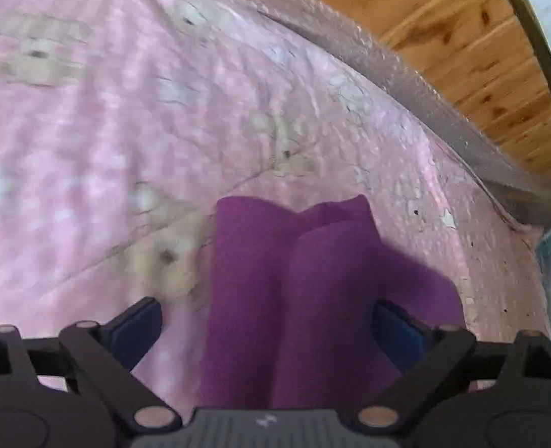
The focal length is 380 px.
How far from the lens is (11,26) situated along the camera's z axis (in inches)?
5.68

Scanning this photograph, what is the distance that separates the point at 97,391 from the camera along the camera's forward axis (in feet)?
0.214

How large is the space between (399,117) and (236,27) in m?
0.223

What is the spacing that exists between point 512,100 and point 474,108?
6.5cm

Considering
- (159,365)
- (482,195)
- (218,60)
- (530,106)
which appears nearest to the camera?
(159,365)

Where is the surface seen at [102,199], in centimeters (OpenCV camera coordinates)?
(-7.6, -1.1, 15.5)

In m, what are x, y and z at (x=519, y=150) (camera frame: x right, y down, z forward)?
(0.435, -0.127, 0.565)

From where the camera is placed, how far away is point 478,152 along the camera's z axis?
0.531m

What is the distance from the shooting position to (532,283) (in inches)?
26.18

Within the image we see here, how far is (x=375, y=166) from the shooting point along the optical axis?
33.5 centimetres

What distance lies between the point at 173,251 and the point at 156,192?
0.099ft

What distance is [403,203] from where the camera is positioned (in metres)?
0.346

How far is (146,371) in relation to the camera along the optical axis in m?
0.140

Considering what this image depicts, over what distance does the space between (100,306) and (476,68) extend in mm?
466

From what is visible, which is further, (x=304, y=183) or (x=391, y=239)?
(x=391, y=239)

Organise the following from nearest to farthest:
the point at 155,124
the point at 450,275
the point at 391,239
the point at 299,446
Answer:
the point at 299,446 → the point at 155,124 → the point at 391,239 → the point at 450,275

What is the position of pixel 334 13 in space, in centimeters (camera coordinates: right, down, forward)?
(5.7, -19.9, 31.7)

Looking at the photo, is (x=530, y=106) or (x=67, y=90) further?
(x=530, y=106)

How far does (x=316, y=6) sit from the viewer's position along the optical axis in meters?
0.306

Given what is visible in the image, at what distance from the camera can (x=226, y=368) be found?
0.487 feet

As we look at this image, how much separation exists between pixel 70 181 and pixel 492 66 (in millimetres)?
468

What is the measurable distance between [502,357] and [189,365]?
0.405 feet
